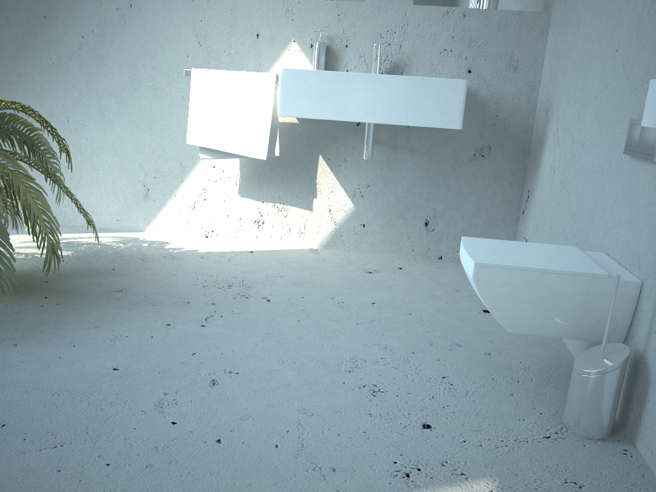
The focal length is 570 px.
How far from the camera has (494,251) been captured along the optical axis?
163cm

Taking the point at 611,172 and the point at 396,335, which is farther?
the point at 396,335

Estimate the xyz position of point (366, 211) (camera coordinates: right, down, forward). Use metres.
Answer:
(0.20, -0.18, 2.95)

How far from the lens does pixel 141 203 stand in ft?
10.1

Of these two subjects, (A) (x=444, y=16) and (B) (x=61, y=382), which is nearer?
(B) (x=61, y=382)

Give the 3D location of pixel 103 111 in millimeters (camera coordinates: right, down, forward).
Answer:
(-1174, -702, 2971)

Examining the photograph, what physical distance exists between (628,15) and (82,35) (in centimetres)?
247

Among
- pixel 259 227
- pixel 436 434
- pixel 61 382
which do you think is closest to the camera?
pixel 436 434

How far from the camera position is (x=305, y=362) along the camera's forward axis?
175 cm

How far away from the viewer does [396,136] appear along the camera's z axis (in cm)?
284

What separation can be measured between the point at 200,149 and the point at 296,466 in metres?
1.89

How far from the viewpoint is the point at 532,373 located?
1.78 meters

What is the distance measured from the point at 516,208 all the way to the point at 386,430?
1.77 metres

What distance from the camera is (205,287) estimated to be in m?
2.33

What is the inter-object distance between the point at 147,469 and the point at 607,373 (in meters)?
1.11

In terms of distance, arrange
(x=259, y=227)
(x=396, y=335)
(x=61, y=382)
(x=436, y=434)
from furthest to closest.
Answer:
1. (x=259, y=227)
2. (x=396, y=335)
3. (x=61, y=382)
4. (x=436, y=434)

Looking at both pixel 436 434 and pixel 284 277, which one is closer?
pixel 436 434

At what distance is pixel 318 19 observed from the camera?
108 inches

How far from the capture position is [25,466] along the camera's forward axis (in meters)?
1.21

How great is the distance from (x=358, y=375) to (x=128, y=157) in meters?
1.95

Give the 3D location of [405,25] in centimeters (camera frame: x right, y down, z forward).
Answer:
(37, -105, 270)

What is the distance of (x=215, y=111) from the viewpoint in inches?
106

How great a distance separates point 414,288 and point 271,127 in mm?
1021
